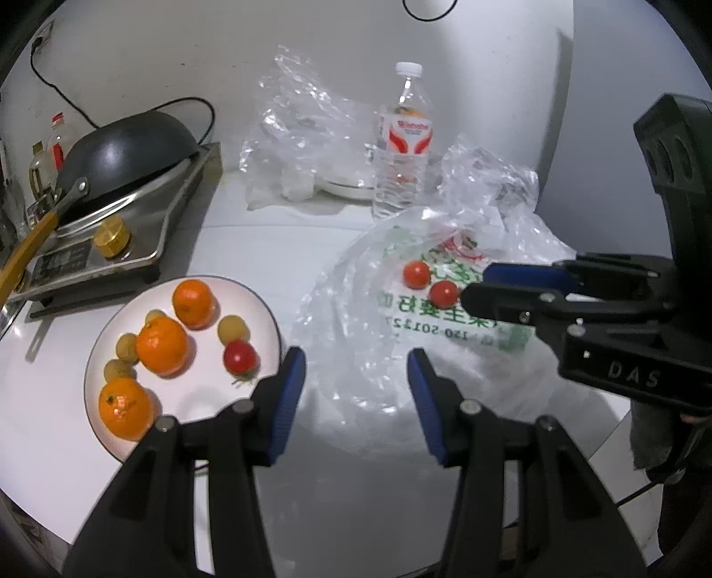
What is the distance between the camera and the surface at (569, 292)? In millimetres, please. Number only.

119

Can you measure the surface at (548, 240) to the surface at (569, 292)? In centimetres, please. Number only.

21.7

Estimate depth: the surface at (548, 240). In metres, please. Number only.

0.281

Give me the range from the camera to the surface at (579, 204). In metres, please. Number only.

0.465

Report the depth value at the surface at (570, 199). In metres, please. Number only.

0.486

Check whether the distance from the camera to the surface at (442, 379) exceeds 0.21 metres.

No

